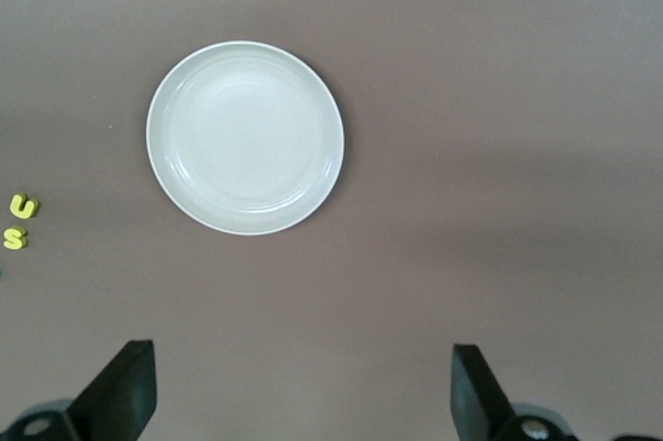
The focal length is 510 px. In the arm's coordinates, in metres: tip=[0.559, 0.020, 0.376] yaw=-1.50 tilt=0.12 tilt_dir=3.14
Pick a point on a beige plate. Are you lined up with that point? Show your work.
Beige plate: pixel (246, 136)
Going straight down, the gripper lands at: (329, 147)
Gap right in the picture ≈ -0.087 m
Gap up in the picture ≈ 0.011 m
Picture right, in the arm's axes = (cos(yaw), sin(yaw)) = (cos(-1.50), sin(-1.50)) = (0.071, -0.997)
Picture up, in the arm's axes = (-sin(yaw), cos(yaw)) = (0.997, 0.071)
Move = gap right × picture right + gap up × picture up = -0.087 × (0.071, -0.997) + 0.011 × (0.997, 0.071) = (0.005, 0.088) m
New position = tip + move = (0.559, 0.020) + (0.005, 0.088) = (0.564, 0.108) m
Length of the move = √(0.005² + 0.088²) = 0.088 m
Lined up (within 0.02 m)? 0.088 ≥ 0.02, so no
